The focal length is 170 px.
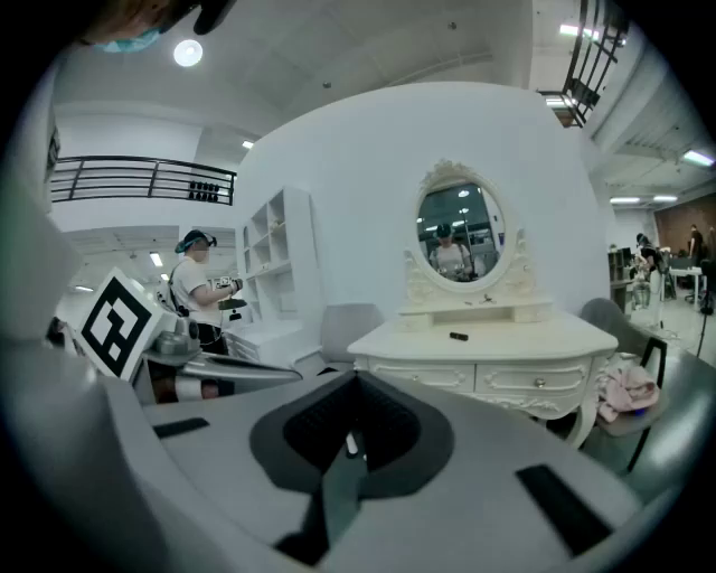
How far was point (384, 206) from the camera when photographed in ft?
3.33

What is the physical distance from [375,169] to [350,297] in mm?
919

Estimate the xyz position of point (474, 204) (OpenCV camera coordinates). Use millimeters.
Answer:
(599, -435, 732)

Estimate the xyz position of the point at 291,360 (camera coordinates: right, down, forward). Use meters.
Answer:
(-0.474, 0.507, 1.055)

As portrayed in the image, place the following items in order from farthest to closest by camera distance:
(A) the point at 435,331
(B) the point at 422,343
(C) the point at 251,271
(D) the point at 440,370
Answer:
(C) the point at 251,271
(A) the point at 435,331
(B) the point at 422,343
(D) the point at 440,370

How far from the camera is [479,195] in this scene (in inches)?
27.96

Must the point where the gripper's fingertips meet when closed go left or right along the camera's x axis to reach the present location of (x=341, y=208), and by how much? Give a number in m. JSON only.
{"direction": "left", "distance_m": 0.135}

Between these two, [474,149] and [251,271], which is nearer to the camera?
[474,149]

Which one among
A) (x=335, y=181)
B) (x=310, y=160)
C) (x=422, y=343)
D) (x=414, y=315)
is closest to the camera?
(x=422, y=343)

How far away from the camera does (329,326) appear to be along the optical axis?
126.4cm

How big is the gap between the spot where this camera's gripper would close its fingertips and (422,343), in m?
0.59

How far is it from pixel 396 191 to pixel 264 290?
150.9 cm

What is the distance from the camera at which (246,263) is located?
67.59 inches

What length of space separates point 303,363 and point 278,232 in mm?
1053

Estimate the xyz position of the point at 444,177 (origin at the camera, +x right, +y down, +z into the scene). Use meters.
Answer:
(0.458, -0.598, 0.768)

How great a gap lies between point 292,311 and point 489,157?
6.203 feet

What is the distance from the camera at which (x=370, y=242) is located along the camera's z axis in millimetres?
1094

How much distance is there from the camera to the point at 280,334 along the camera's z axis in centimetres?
111.7

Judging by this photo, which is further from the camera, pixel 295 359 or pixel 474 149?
pixel 295 359

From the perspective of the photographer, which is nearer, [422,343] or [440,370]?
[440,370]

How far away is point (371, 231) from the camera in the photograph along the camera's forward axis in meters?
1.08

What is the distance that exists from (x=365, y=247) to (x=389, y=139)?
2.596 feet

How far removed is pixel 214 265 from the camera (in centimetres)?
259.4

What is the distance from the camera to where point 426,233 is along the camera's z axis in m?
0.89

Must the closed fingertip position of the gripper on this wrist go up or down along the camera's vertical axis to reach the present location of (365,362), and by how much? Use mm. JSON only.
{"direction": "down", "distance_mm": 262}

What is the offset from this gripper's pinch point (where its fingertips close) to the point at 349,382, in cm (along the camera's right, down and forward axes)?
(0.0, 0.8, -0.7)

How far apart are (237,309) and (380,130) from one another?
2471 mm
